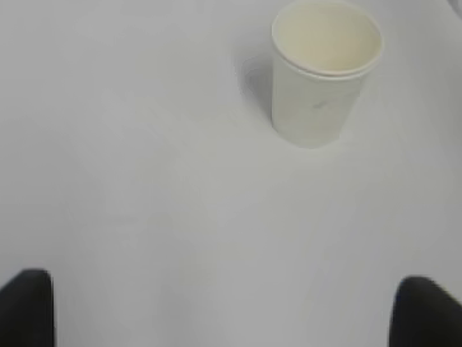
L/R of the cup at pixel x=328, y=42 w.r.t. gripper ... right
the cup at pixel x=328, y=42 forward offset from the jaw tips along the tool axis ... 31.8 centimetres
